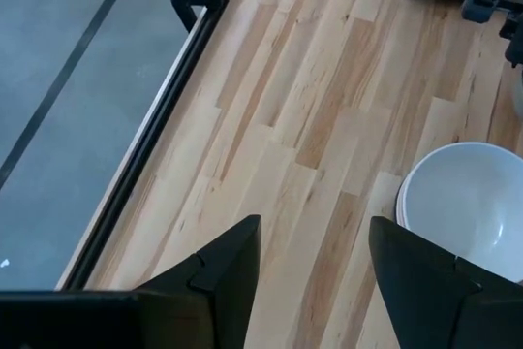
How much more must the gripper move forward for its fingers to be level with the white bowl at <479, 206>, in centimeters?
25.6 centimeters
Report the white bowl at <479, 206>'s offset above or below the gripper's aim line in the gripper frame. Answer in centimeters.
down: 11.0 centimeters
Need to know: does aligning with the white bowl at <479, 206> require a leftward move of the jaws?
nope
